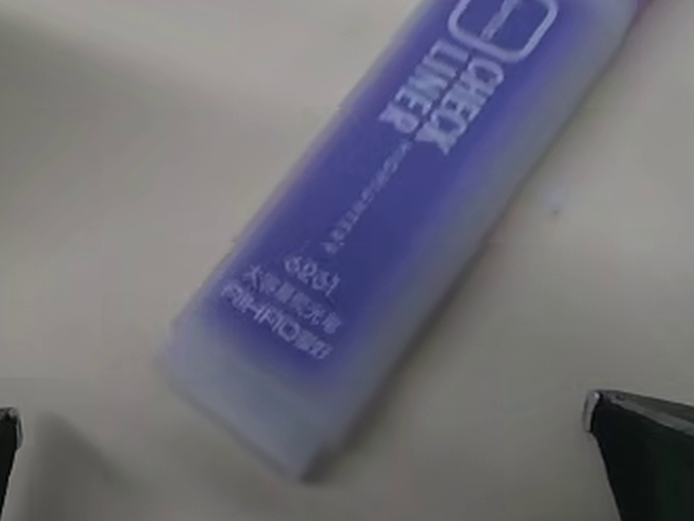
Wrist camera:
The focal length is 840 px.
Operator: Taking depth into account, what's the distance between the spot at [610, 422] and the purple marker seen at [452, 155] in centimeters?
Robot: approx. 3.7 cm
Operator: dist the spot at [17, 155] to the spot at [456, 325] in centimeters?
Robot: approx. 7.3 cm
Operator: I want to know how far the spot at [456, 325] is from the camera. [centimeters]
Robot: approx. 11.8 cm
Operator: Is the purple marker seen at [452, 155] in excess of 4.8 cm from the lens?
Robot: yes
